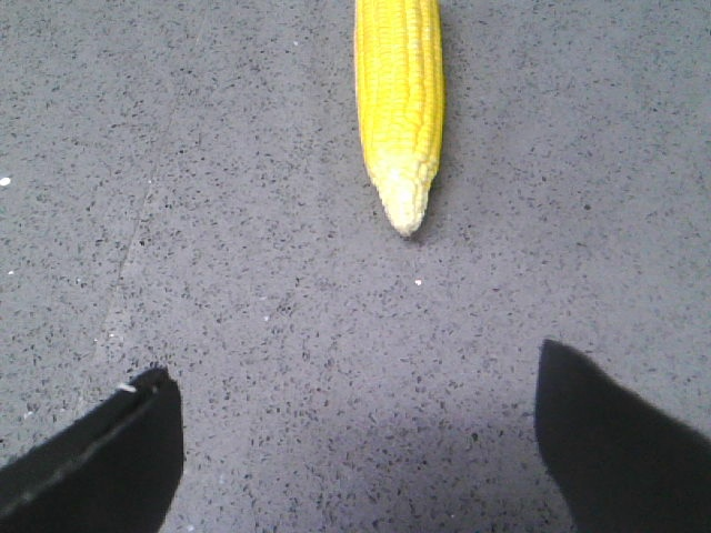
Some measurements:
Prompt: Distance between the corn near (402, 100) and the point at (241, 372) please
I need it in cm. Round it. Write numbers in words.
Response: fifteen centimetres

Prompt: What's nearer the camera in this picture, the point at (169, 92) or the point at (508, 277)?
Response: the point at (508, 277)

Prompt: If you measured straight from the point at (376, 433) to the point at (388, 358) with a ruler, what would you get? I need it in cm. Round it. Write numbers in words.
Response: three centimetres

